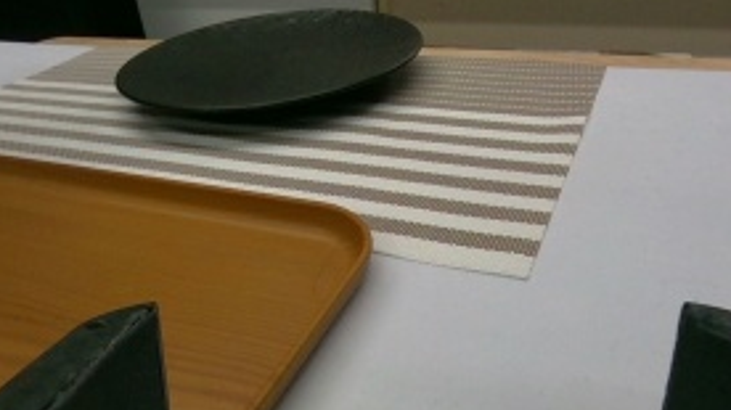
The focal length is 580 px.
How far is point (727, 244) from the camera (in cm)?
21.8
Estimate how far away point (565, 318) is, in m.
0.193
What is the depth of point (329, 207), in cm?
23.6
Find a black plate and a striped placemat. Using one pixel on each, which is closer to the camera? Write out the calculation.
Black plate: pixel (263, 62), depth ≈ 42.1 cm
Striped placemat: pixel (438, 152), depth ≈ 30.0 cm
Compare the depths: 30.0 < 42.1
Closer: striped placemat
